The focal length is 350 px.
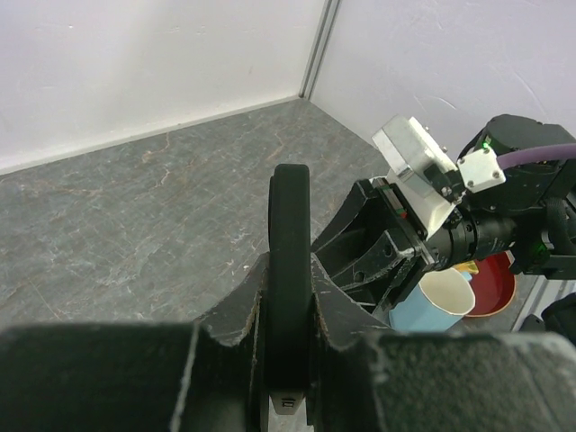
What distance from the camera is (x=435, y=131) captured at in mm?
805

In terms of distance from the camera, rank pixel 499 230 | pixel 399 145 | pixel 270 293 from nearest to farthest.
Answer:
pixel 270 293, pixel 399 145, pixel 499 230

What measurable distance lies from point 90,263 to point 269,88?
0.625 meters

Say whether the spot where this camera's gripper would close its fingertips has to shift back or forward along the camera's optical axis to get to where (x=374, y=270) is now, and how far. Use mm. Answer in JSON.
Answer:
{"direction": "forward", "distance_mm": 94}

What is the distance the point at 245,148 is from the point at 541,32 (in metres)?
0.581

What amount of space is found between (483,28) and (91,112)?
0.744 m

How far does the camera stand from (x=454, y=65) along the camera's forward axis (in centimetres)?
72.5

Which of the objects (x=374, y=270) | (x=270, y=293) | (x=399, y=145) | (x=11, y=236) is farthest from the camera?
(x=11, y=236)

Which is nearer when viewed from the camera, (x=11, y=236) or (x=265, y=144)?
(x=11, y=236)

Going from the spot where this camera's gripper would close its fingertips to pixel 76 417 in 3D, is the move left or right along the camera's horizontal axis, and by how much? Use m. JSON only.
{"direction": "left", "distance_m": 0.017}

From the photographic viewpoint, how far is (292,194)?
11.1 cm

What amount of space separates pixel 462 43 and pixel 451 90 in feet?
0.298

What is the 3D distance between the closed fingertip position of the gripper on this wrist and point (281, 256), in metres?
0.050

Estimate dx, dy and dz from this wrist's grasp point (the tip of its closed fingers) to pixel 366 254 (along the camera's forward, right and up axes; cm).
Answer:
(10.1, 5.4, -0.8)

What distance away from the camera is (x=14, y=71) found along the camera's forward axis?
19.65 inches

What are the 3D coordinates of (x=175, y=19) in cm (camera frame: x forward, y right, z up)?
(61.7, -20.7, 34.9)

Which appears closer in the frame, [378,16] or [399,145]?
[399,145]

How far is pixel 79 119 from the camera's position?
0.607 meters

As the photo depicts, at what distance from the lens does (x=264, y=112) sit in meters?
0.864

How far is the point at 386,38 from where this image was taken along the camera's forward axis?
0.802m

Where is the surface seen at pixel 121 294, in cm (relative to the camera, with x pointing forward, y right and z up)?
(45.8, -22.4, -10.1)

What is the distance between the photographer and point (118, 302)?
44.9 cm

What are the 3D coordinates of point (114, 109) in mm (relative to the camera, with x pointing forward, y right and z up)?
(642, -328, 198)

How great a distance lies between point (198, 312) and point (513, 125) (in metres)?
0.406

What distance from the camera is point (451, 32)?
70.7 cm

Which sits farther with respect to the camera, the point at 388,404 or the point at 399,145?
the point at 399,145

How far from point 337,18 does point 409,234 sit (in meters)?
0.811
